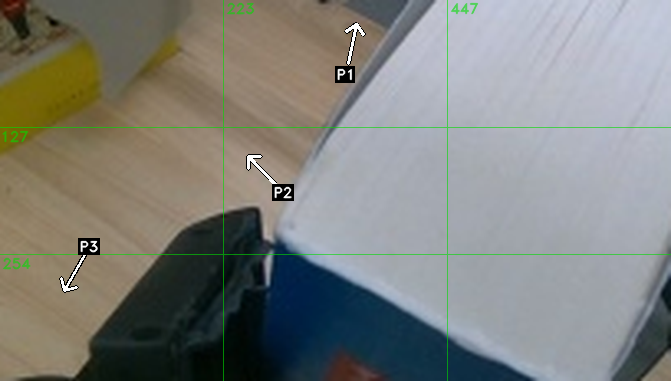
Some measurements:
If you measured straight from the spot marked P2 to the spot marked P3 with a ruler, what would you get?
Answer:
10.4 cm
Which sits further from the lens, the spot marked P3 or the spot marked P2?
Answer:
The spot marked P2
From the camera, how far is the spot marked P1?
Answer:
42.2 cm
